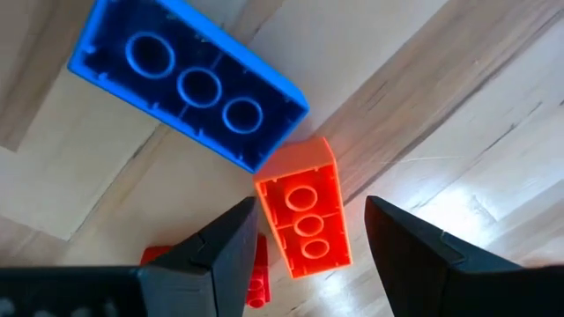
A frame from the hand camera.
which nearer the orange block at x=296, y=179 or the red block at x=259, y=285 = the orange block
the orange block at x=296, y=179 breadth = 31 mm
